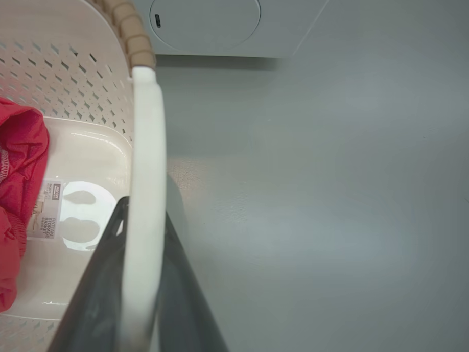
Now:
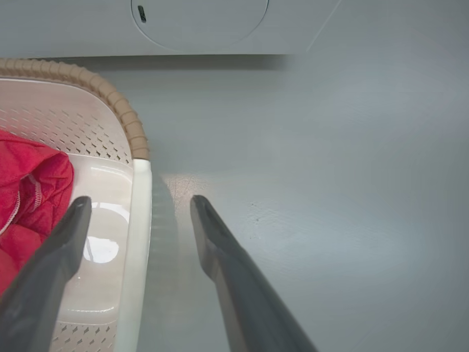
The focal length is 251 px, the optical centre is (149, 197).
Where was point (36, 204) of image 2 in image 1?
[1, 175]
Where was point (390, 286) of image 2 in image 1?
[424, 278]
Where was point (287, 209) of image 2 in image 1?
[306, 185]
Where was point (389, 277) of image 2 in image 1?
[424, 267]
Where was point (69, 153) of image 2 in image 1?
[44, 115]
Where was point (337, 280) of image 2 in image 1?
[364, 270]
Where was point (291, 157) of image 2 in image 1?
[312, 124]
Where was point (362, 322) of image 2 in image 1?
[392, 320]
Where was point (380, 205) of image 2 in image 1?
[415, 182]
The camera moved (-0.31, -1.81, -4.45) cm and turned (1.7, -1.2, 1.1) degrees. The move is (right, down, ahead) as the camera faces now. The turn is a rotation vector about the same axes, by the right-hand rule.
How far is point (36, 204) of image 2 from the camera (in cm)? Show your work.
Match in image 1: (1, 175)
Lens distortion: small
Without the rotation = (1, 175) rotated by (-1.7, 1.2, -1.1) degrees = (8, 185)
Parallax in x = 8 - 36 = -28 px
Pixels from centre = 8 - 149 = -141 px
Depth = (focal length * move right - pixels from centre * move ahead) / parallax = (251 * (-0.31) - (-141) * (-4.45)) / (-28) = (-77.81 - 627.45) / (-28) = -705.26 / (-28) = 25.2 cm
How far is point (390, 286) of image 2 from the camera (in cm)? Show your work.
Match in image 1: (424, 278)
Lens distortion: too large to triangulate
Depth by eye ≈ 21.9 cm
